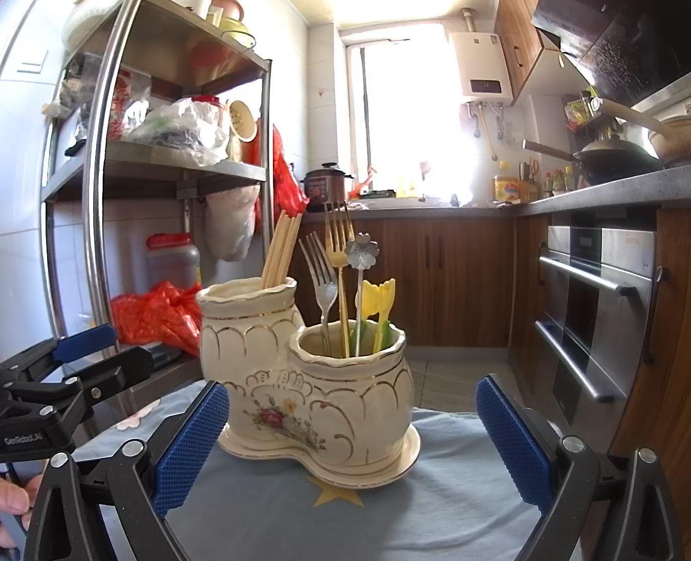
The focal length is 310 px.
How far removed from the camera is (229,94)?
1139 millimetres

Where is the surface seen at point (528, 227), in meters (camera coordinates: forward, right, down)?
(1.090, 0.744, -0.224)

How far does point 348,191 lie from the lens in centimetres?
179.0

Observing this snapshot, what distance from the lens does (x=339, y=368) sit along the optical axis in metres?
0.18

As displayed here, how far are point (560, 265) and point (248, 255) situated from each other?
1240 millimetres

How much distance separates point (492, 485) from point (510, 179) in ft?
6.19

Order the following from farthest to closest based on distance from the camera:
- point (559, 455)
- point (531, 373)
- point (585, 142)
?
point (585, 142)
point (531, 373)
point (559, 455)

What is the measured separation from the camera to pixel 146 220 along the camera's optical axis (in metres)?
0.83

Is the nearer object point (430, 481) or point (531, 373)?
point (430, 481)

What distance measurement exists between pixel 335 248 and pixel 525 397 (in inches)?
45.65

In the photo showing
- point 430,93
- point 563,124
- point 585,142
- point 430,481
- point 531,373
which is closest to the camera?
point 430,481

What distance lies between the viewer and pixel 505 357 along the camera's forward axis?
55.83 inches

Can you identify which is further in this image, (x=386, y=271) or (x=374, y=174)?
(x=374, y=174)

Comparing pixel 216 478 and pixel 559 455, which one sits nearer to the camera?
pixel 559 455

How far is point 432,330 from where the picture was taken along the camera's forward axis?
152.9 centimetres

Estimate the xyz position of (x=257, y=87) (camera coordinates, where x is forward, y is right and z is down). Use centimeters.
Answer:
(130.5, -45.3, -98.9)

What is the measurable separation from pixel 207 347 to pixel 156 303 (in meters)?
0.50

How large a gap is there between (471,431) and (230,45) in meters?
0.96

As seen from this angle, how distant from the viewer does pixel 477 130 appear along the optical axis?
174.1cm

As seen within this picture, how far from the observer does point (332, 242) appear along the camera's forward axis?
0.914ft

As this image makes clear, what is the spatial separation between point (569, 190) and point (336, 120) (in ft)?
5.01

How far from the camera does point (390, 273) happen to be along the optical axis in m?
1.54

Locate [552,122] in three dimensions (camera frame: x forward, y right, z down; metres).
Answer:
(1.367, 1.225, -0.974)
